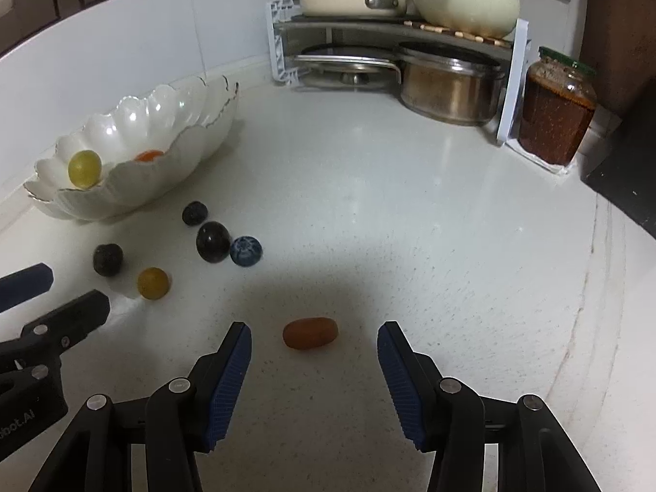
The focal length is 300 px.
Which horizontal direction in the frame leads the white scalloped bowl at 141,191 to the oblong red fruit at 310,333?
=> Right.
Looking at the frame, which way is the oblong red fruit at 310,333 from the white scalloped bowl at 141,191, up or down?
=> Down.
